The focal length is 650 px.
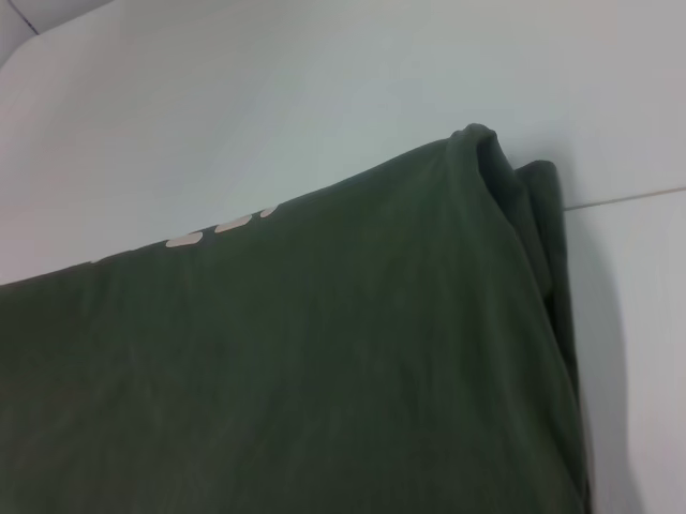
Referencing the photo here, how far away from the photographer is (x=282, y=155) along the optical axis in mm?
484

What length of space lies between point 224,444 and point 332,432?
0.201 feet

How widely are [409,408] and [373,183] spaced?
5.71 inches

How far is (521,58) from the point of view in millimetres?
430

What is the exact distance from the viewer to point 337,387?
31.7 centimetres

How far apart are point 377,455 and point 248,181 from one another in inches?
10.29

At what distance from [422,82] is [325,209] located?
0.439ft

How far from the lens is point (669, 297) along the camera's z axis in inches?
10.78

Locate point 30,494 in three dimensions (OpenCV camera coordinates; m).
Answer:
(-0.179, 0.132, 0.367)

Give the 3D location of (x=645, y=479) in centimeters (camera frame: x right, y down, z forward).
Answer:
(10.5, 7.8, 23.2)

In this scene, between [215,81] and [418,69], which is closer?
[418,69]

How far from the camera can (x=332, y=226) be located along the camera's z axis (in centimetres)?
38.6

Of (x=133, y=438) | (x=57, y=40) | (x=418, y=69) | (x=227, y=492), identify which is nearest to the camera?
(x=227, y=492)

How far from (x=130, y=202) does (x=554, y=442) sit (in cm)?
40.9

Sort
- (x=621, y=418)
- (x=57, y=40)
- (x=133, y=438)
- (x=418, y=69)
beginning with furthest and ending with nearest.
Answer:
(x=57, y=40) > (x=418, y=69) > (x=133, y=438) > (x=621, y=418)

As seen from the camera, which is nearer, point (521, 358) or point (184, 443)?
point (521, 358)

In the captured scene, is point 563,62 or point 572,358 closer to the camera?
point 572,358

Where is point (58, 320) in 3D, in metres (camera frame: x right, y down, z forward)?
(-0.211, 0.045, 0.474)

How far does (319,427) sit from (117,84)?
1.882 ft

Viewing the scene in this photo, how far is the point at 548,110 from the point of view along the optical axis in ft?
1.261

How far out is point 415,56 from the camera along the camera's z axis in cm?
49.2

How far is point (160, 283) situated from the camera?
445 millimetres

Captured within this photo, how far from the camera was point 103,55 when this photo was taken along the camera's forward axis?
2.729ft
